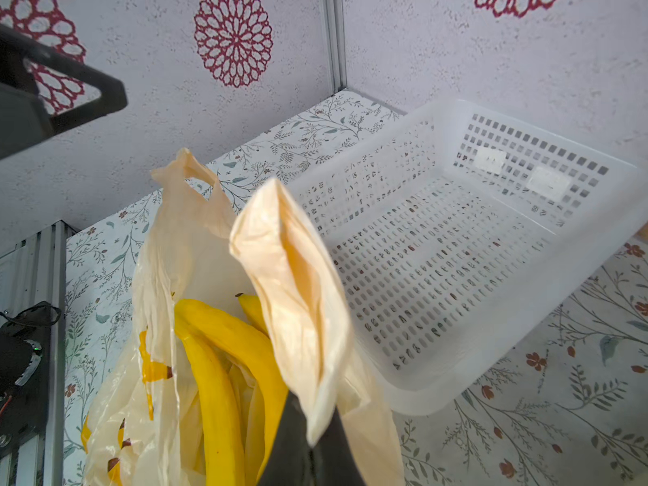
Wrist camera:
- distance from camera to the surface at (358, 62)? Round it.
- About 67cm
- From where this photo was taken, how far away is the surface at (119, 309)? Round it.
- About 40cm
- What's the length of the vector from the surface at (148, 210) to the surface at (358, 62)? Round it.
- About 58cm
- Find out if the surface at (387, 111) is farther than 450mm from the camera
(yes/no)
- Yes
